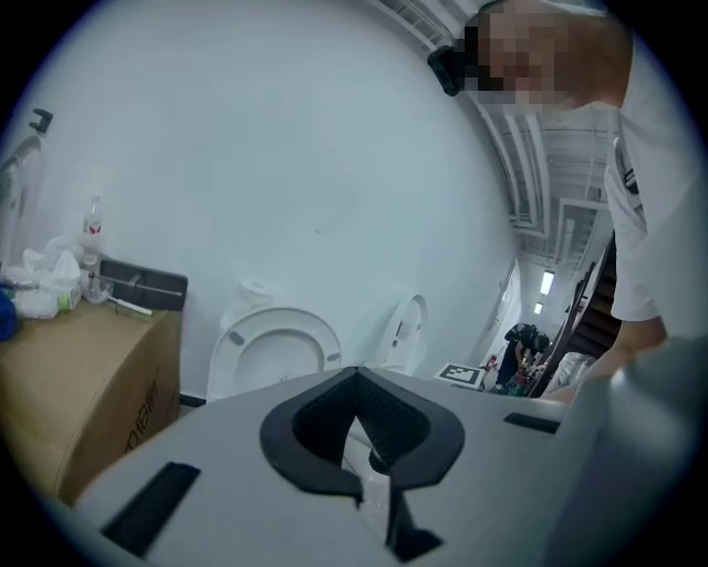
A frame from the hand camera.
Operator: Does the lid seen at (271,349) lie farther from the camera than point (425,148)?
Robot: no
